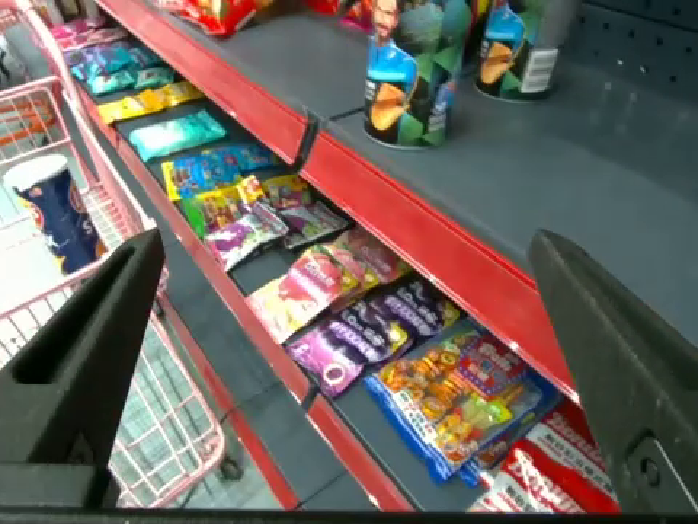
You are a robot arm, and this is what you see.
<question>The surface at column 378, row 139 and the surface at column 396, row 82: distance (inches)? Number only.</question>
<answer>1.7</answer>
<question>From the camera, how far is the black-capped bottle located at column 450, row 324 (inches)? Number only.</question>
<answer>no black-capped bottle visible</answer>
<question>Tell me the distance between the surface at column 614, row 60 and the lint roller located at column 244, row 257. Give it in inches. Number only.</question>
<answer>can't see any lint roller</answer>
